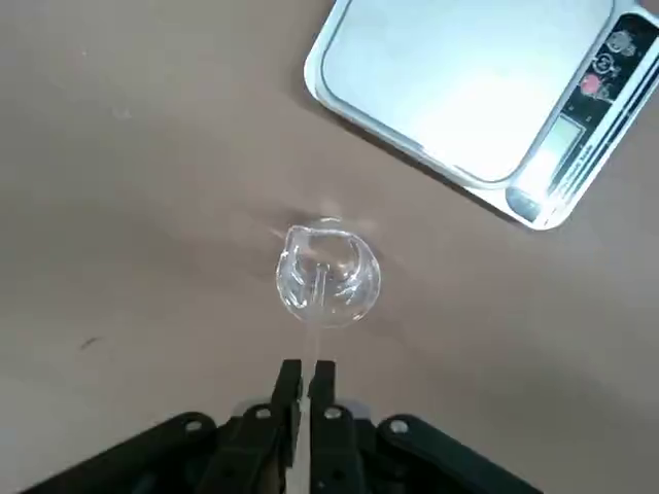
I want to know how far the point at (317, 83) is from the point at (583, 61). [centimeters] A rough figure will do.
16 cm.
The point at (85, 375) and the point at (317, 83): which is further from the camera?
The point at (85, 375).
Less than 20 cm between the lens and the point at (335, 243)?
Nope.
How far apart, point to point, are the point at (335, 243) and the point at (635, 161), in centimeters? A rough figure will do.
22 cm.
